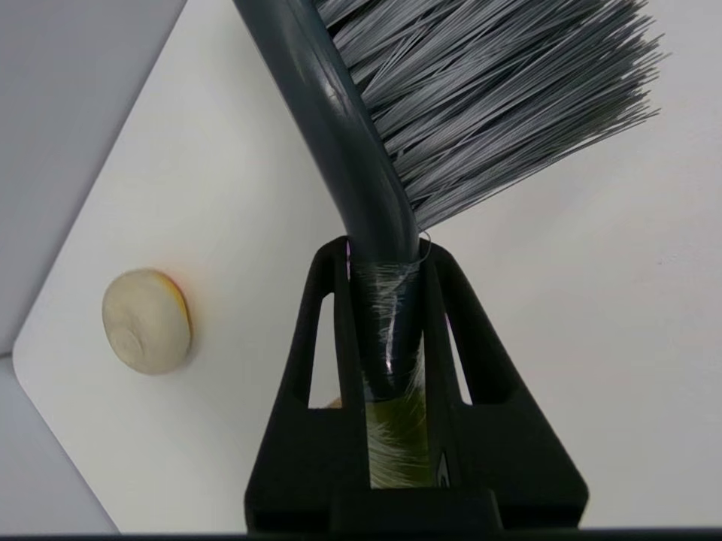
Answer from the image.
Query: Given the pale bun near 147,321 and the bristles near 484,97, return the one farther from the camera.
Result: the pale bun
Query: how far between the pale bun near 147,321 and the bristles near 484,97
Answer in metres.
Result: about 0.255m
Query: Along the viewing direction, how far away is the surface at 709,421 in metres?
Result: about 0.201m
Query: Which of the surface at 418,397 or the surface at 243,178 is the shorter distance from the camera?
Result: the surface at 418,397
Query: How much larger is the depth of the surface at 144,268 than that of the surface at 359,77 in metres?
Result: about 0.208m
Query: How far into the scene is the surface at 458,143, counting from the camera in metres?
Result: about 0.109m
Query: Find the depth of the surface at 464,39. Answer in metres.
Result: about 0.104m
